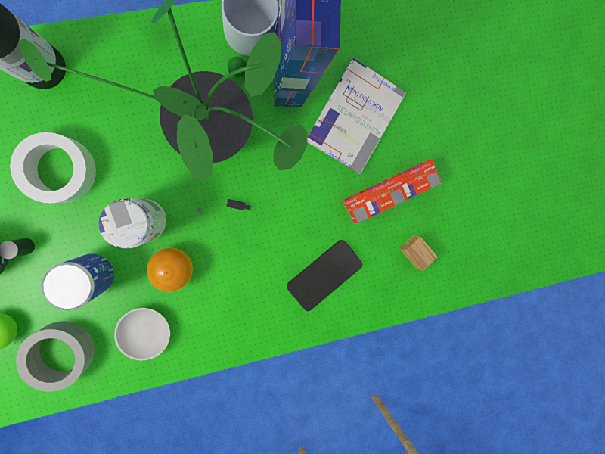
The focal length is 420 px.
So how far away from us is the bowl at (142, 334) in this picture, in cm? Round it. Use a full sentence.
The bowl at (142, 334) has a depth from the camera of 75 centimetres.

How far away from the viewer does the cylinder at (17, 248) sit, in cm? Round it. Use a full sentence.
The distance from the camera to the cylinder at (17, 248) is 66 centimetres.

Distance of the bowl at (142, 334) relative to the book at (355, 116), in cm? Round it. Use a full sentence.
The book at (355, 116) and the bowl at (142, 334) sit about 56 centimetres from each other.

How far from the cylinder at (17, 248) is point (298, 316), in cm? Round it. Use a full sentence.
Measured point to point, point (298, 316) and the cylinder at (17, 248) are 49 centimetres apart.

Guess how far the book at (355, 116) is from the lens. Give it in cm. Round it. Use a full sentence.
The distance from the camera to the book at (355, 116) is 78 centimetres.

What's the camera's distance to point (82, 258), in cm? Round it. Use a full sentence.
Along the camera's viewing axis, point (82, 258) is 68 centimetres out.

